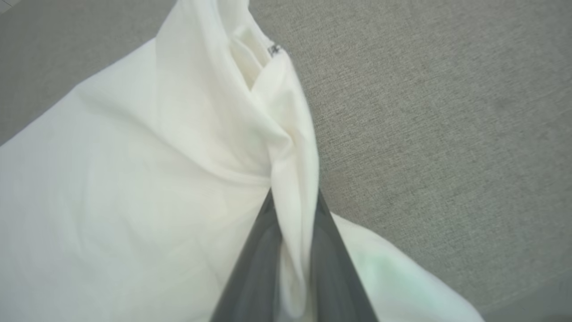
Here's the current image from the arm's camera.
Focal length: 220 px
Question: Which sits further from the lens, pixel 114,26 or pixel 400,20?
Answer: Pixel 114,26.

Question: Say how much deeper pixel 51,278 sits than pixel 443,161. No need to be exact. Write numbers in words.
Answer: Twenty-five millimetres.

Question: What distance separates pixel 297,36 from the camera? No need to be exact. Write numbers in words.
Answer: One hundred forty-six millimetres.

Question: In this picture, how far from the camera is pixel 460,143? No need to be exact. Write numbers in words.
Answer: One hundred twenty-one millimetres.

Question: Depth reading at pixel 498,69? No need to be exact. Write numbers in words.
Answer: One hundred twenty-four millimetres.

